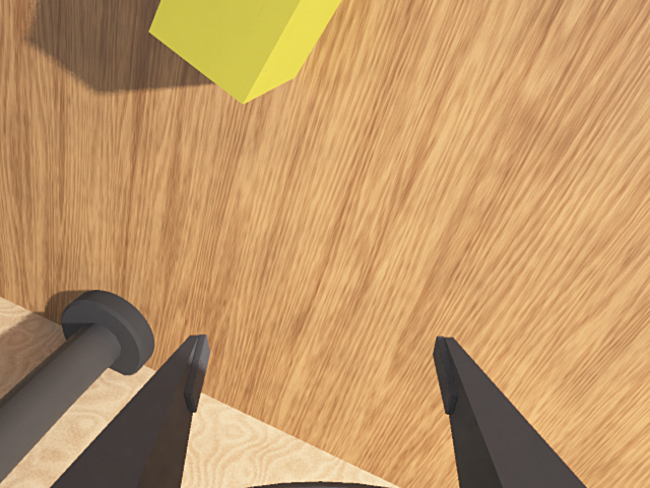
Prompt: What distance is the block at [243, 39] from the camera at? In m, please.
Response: 0.235 m or so.

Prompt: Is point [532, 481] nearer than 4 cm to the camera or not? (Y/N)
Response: N

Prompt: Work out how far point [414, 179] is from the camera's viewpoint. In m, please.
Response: It's about 0.324 m away.

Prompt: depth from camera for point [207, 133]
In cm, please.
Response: I'd say 35.3 cm.

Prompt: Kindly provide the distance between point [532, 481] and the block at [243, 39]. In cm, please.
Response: About 21.4 cm, straight-line.

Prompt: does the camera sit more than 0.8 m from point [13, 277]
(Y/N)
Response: N

